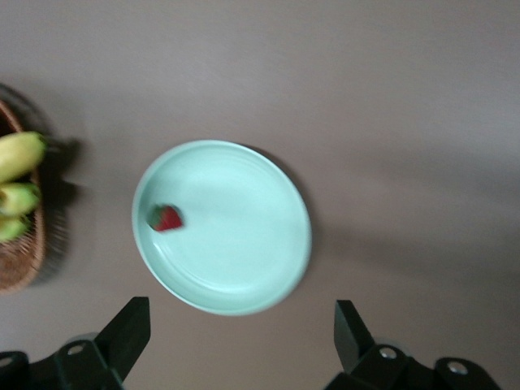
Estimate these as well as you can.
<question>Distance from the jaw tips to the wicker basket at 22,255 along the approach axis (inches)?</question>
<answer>Approximately 10.1 in</answer>
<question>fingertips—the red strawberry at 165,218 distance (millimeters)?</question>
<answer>Approximately 212 mm</answer>
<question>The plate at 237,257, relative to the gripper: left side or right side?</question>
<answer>Left</answer>
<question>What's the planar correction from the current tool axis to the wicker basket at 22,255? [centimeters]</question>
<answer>Left by 31.7 cm, down by 3.8 cm</answer>
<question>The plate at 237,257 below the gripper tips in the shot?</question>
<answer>No</answer>
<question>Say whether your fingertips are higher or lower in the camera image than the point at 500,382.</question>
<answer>Higher</answer>
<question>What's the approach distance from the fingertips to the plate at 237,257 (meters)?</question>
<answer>Approximately 0.200 m</answer>
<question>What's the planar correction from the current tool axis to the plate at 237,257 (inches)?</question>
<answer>Left by 0.7 in, down by 1.0 in</answer>
